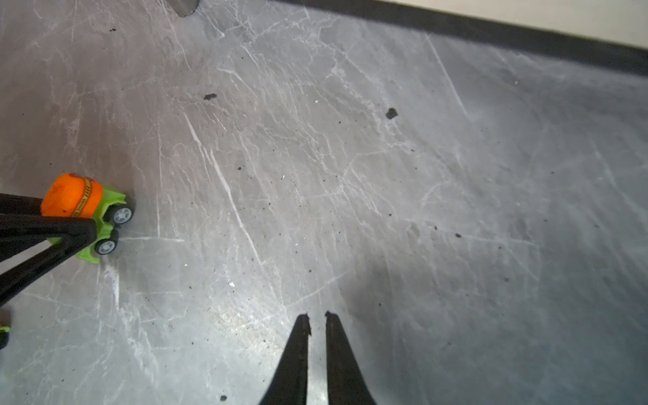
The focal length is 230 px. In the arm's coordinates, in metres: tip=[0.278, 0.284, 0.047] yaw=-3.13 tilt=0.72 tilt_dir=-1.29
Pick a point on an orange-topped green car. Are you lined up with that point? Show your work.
Orange-topped green car: pixel (72, 200)
Where the gripper would land if lowered vertically: (328, 306)
Error right in the picture ~ -0.149 m
Error up in the picture ~ 0.058 m
Picture right, in the arm's axes = (cos(yaw), sin(yaw)) = (cos(-3.13), sin(-3.13)) = (-1.000, -0.012)
Picture up, in the arm's axes = (-sin(yaw), cos(yaw)) = (0.012, -1.000)
Move = error right * picture right + error up * picture up = -0.149 * (-1.000, -0.012) + 0.058 * (0.012, -1.000) = (0.150, -0.056) m
Goal = tip + move = (0.278, 0.284) + (0.150, -0.056) = (0.428, 0.228) m
Distance to move = sqrt(0.150**2 + (-0.056)**2) = 0.160 m
Lined up (within 0.02 m)? 0.160 >= 0.02, so no
